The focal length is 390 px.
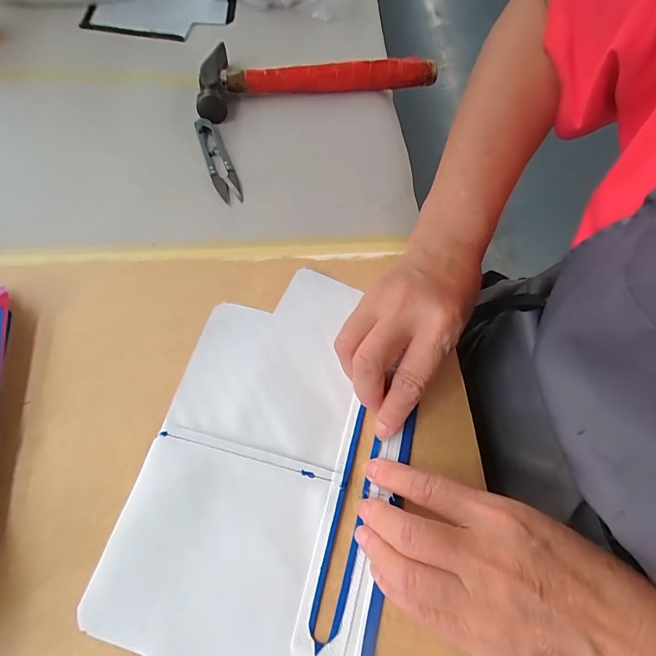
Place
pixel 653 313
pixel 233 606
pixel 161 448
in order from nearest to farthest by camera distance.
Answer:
pixel 653 313 → pixel 233 606 → pixel 161 448

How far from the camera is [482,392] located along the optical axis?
1.012 ft

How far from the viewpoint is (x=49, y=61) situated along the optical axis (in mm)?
423

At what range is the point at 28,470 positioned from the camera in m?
0.252

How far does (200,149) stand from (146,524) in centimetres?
31.6

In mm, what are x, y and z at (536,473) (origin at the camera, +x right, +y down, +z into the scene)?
(134, 93, 252)

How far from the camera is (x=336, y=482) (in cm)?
25.3

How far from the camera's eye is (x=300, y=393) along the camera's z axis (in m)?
0.276

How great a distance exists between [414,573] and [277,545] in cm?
8.7

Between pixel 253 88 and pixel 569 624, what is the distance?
0.475 meters

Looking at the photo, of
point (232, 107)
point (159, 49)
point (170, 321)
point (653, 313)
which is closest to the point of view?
point (653, 313)

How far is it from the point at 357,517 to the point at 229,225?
259mm

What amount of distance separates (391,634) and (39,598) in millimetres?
202

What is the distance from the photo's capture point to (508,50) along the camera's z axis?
295mm

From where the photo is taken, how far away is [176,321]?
29.8 centimetres

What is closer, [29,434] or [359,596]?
[359,596]

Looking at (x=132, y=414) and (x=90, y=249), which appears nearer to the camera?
(x=132, y=414)

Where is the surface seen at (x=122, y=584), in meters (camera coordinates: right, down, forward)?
(-0.118, 0.147, 0.225)

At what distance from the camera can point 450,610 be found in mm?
190

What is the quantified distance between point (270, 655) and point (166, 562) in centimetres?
7.7

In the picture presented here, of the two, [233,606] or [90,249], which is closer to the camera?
[233,606]

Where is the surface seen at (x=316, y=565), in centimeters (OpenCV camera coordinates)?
(-0.7, 14.2, 23.5)

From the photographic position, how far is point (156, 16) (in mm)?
461
